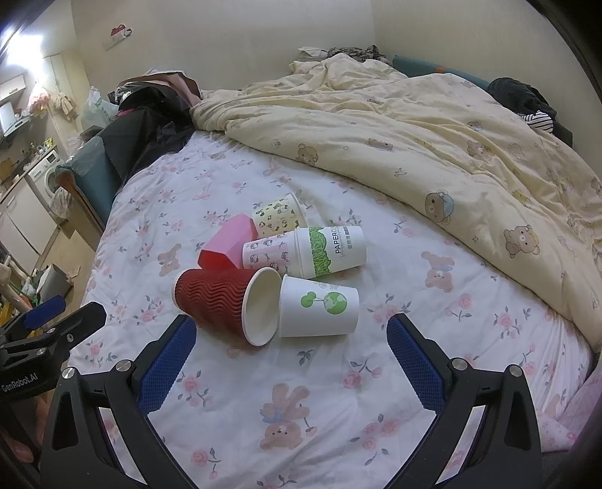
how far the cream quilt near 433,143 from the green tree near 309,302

453 mm

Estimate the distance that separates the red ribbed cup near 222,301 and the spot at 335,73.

1085 mm

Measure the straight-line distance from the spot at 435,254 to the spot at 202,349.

345 mm

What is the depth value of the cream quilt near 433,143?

406 mm

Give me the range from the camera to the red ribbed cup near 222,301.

225 mm

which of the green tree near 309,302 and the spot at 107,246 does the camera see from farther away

the spot at 107,246

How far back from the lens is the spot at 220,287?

233 mm

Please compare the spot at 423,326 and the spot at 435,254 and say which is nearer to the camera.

the spot at 423,326

